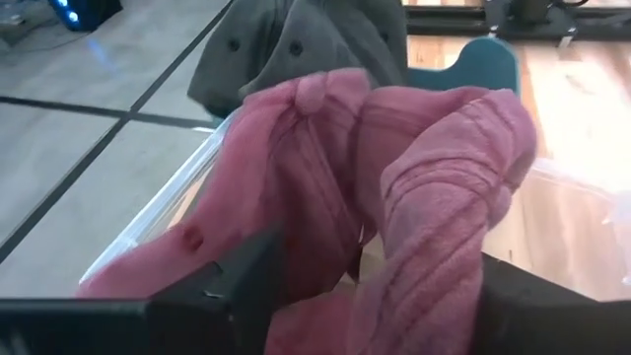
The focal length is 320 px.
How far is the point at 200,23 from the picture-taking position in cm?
270.6

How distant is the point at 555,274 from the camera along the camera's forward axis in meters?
0.285

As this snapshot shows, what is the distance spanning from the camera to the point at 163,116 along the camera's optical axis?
6.343 ft

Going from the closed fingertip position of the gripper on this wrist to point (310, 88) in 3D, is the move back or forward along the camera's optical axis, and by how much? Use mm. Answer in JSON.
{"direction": "forward", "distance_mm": 25}

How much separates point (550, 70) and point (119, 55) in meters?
2.899

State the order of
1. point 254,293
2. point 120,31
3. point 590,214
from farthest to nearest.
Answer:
point 120,31
point 590,214
point 254,293

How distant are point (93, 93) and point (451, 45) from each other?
2.458 meters

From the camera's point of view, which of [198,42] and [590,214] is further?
[198,42]

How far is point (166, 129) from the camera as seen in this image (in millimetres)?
1854

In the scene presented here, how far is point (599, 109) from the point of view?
0.403 metres

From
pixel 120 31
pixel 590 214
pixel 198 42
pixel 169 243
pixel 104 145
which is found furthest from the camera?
pixel 120 31

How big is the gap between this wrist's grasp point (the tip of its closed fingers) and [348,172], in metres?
0.043

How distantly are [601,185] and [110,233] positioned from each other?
1.665 metres

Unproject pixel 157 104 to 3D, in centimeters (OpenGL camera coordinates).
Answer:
(-102.5, 49.0, -202.9)

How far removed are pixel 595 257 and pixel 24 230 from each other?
6.690 feet

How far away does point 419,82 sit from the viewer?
0.365m

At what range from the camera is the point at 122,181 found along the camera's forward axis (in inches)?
63.89

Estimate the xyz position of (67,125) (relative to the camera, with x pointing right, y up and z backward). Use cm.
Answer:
(-156.4, 34.3, -197.4)

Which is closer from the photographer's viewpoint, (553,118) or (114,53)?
(553,118)

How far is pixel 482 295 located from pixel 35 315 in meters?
0.073

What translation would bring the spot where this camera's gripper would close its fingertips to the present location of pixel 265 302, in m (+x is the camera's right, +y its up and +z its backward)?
(-0.024, -0.013, 0.026)

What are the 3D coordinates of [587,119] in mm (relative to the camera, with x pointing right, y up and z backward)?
(338, 76, -395)

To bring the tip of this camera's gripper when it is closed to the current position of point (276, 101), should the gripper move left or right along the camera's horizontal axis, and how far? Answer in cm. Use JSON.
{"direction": "left", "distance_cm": 2.7}

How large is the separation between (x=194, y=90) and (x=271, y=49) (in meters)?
0.081

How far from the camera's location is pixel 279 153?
13.2 cm

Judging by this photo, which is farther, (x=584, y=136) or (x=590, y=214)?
(x=584, y=136)

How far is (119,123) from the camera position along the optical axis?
1.945 m
